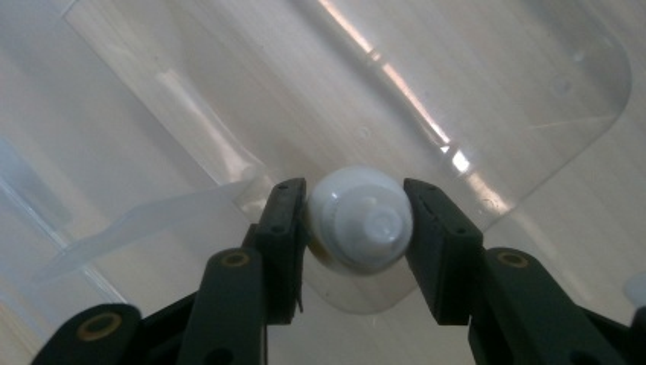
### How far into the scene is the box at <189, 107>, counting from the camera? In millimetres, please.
161 mm

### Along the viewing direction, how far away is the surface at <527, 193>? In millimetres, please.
153 mm

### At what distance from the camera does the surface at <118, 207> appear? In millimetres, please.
170 mm

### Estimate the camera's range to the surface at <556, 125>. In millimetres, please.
149 mm

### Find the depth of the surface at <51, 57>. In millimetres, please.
164 mm

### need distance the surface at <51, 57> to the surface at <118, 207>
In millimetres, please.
82 mm

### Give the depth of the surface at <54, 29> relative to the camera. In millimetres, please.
163 mm

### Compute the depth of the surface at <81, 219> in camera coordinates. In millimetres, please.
172 mm

